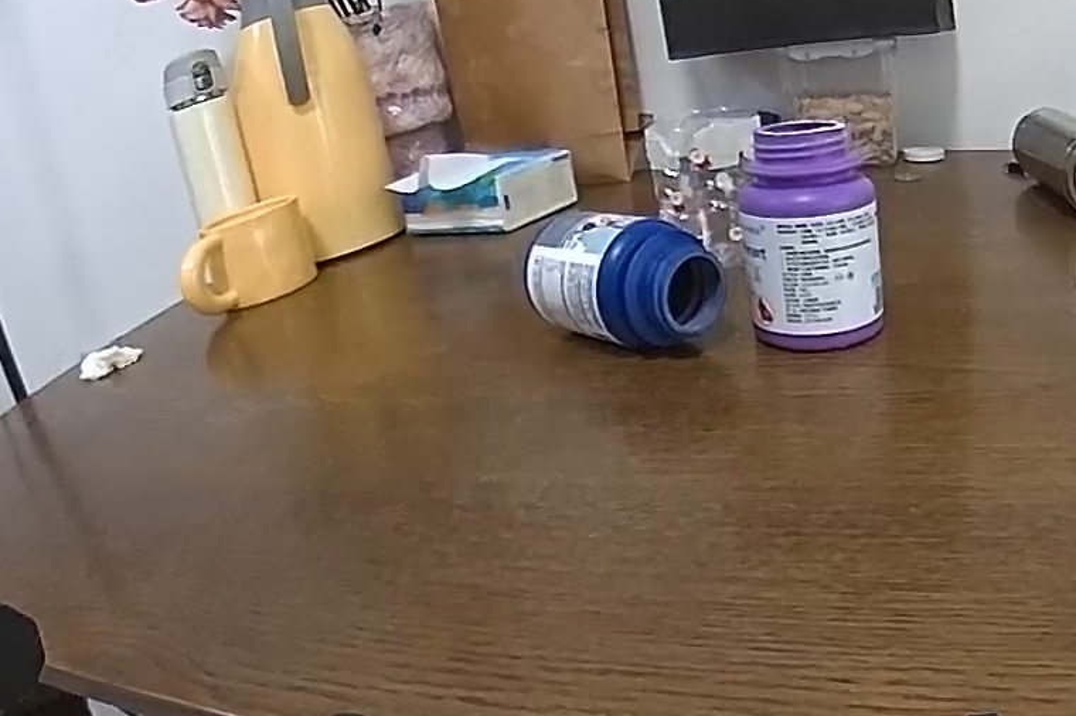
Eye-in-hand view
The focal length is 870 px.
Prompt: Where would you grab the cup at (258, 252), its right or left side, to pull it in toward the middle of the image?
Response: Right

Prompt: Suppose the arm on whichever side of the frame is closer handles the cup at (258, 252). Is that the left-side arm?
Response: Yes

Prompt: Of right or left, which half of the picture contains the purple-capped bottle at (809, 201)?
Response: Right

Prompt: A shout from the camera bounces off each object. Which of the cup at (258, 252) or the purple-capped bottle at (809, 201) sends its echo back quicker?
Response: The purple-capped bottle

Prompt: Would a camera move just long enough to touch the cup at (258, 252) be too short to touch the purple-capped bottle at (809, 201)?
Response: No

